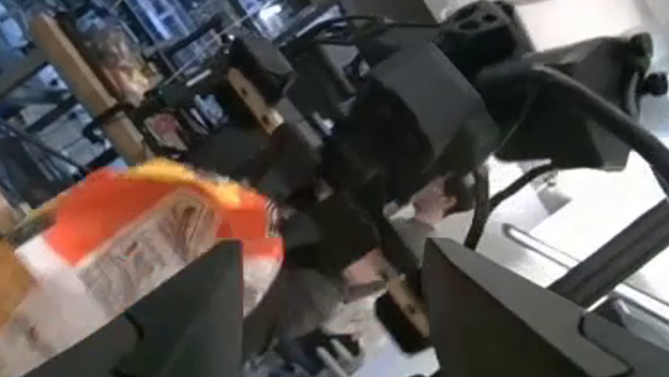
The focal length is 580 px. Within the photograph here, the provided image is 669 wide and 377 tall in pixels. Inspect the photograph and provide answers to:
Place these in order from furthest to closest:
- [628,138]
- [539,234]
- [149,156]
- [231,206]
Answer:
[539,234] > [149,156] > [628,138] > [231,206]

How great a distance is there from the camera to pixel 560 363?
0.07 m

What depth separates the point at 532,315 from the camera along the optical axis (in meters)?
0.08

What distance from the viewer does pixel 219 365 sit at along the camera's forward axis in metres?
0.08

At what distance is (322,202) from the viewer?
0.28 meters

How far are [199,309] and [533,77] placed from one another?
0.25 meters

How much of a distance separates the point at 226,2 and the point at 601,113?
4.33 m

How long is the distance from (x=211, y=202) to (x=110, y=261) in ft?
0.10

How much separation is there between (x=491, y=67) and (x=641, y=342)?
26.8cm

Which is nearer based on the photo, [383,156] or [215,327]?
[215,327]

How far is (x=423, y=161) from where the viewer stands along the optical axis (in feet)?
0.88

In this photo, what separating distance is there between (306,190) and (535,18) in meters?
4.21

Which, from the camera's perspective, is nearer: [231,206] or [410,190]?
[231,206]

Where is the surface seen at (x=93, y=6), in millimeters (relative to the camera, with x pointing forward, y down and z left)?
(4004, -1316, 1739)

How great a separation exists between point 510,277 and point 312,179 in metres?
0.20

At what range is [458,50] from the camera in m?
0.35

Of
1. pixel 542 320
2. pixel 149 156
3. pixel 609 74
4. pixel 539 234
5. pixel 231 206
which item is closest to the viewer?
pixel 542 320

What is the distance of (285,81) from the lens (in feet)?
0.99

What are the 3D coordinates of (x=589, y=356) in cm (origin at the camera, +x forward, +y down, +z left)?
(6.6, 1.8, -2.8)

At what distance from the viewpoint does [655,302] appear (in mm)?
3563

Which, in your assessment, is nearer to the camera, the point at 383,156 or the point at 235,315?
the point at 235,315

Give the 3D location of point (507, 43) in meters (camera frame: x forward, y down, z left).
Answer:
(0.345, -0.085, -0.100)

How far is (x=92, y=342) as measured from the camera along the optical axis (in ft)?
0.21
